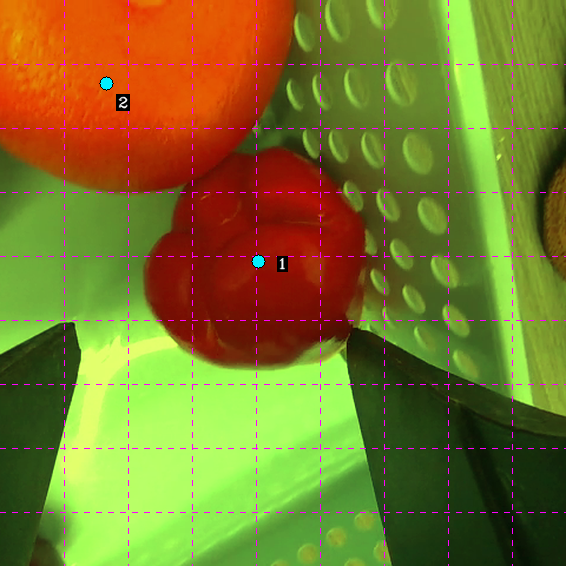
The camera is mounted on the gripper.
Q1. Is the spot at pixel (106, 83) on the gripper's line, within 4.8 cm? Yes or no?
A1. no

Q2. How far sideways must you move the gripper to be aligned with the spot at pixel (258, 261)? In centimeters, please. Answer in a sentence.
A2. Relative to the jaws, the side-to-side position of the spot at pixel (258, 261) is 1.2 cm right.

